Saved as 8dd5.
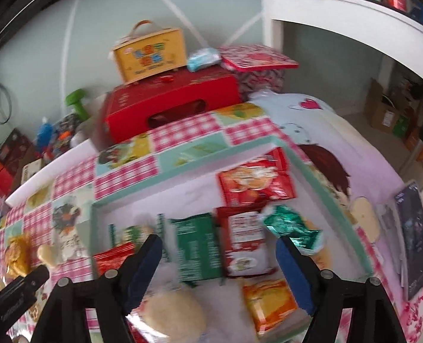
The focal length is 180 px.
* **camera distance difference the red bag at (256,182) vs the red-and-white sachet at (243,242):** 3.8 centimeters
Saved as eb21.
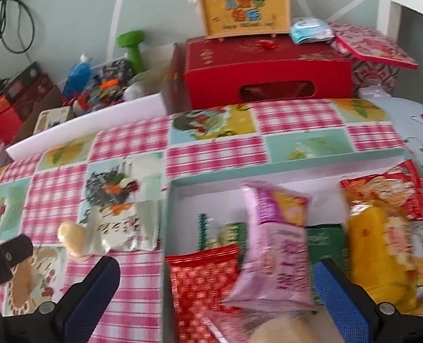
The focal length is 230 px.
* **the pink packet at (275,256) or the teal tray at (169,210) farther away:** The teal tray
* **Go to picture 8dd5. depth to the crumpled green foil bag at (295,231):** 14.5 centimeters
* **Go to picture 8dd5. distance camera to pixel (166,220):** 22.5 centimeters
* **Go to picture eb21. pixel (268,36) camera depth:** 48.6 centimeters
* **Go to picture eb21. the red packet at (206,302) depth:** 15.8 centimeters
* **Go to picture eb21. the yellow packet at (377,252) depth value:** 11.3 centimeters
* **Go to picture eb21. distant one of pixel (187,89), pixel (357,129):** Pixel (187,89)
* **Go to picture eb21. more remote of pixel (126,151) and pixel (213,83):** Pixel (213,83)
